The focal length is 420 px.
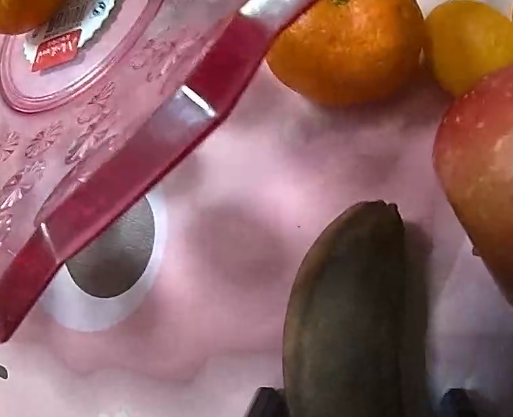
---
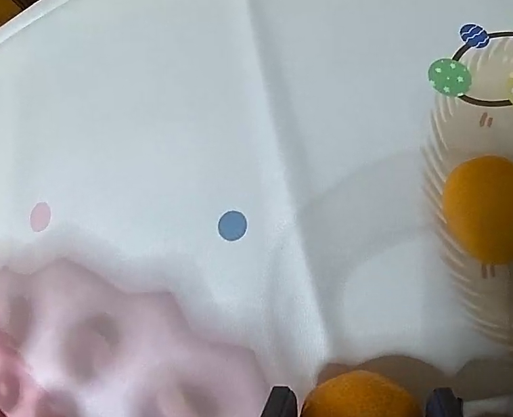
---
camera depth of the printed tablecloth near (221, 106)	15.5 centimetres
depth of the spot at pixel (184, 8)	17.1 centimetres
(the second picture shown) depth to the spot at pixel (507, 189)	10.3 centimetres
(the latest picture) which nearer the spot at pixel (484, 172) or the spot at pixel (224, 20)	The spot at pixel (484, 172)
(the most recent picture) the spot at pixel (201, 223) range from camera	14.7 centimetres
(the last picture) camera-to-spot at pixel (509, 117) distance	13.3 centimetres
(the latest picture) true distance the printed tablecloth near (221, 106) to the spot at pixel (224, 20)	4.2 centimetres
